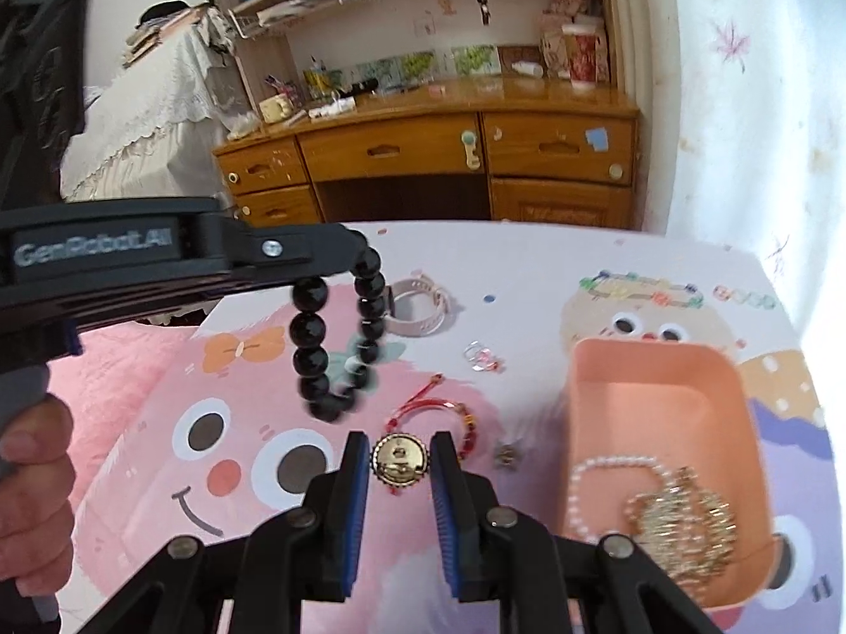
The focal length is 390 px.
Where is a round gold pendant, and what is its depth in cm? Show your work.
Location: (397, 455)
Edge pixels: (380, 440), (419, 480)
Span in pixels = √((419 - 380)² + (480 - 440)²) = 56 px
Real span ≈ 1.9 cm
Depth = focal length × real span / span in pixels = 390 × 1.9 / 56 = 13.2 cm
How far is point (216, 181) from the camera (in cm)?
118.9
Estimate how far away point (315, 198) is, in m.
1.05
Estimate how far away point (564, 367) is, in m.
0.28
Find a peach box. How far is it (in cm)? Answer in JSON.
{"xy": [669, 402], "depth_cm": 23.4}
